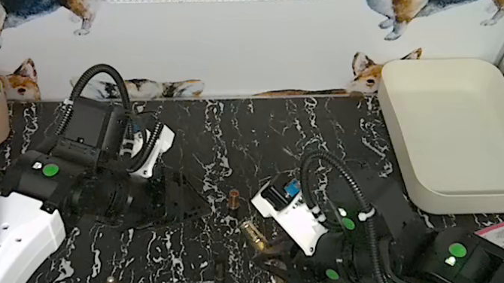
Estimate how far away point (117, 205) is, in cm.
64.4
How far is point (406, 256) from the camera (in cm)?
56.5
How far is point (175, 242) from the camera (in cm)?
101.4
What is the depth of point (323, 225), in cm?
63.9
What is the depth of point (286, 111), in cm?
122.9
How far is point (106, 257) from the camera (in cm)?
99.7
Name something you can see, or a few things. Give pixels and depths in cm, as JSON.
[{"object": "cream plastic tray", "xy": [473, 166], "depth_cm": 76.9}]
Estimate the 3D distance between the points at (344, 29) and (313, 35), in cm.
6.4
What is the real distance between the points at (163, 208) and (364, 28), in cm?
67.7
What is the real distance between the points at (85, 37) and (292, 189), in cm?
68.4
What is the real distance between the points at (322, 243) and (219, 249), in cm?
37.0
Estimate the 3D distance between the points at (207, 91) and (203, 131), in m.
0.125
